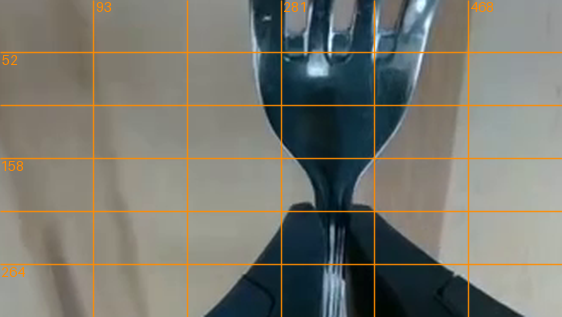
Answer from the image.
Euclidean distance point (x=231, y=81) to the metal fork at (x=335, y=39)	2.4 cm
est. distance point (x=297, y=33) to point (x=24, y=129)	6.1 cm
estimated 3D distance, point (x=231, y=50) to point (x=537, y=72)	6.1 cm
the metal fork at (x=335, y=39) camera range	9.7 cm
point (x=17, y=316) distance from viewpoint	14.3 cm
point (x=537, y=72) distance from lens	10.9 cm
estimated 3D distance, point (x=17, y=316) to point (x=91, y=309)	1.9 cm
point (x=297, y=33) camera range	9.8 cm
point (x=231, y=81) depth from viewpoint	11.0 cm
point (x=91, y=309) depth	14.1 cm
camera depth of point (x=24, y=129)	11.6 cm
